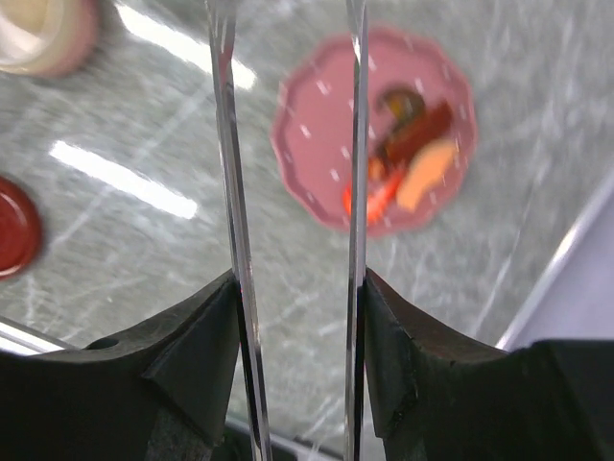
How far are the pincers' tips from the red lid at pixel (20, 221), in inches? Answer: 15.2
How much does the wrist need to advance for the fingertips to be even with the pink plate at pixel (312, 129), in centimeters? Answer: 23.3
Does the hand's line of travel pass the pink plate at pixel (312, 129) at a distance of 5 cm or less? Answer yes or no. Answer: No.
